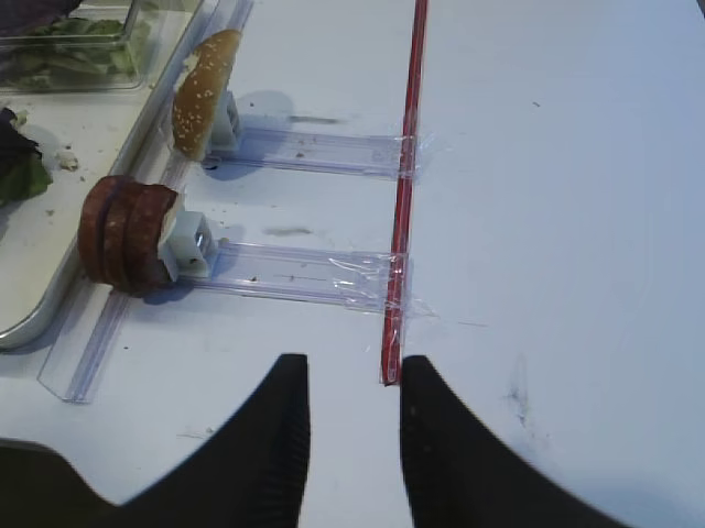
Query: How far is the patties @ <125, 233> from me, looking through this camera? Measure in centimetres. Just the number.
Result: 28.8
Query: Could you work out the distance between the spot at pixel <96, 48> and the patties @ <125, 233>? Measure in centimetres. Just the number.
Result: 21.4
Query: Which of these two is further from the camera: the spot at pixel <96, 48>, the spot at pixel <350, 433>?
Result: spot at pixel <96, 48>
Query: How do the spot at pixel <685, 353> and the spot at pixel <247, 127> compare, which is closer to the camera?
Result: spot at pixel <685, 353>
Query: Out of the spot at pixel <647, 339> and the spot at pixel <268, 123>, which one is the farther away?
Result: spot at pixel <268, 123>
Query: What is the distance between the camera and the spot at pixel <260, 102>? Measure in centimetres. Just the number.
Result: 43.3
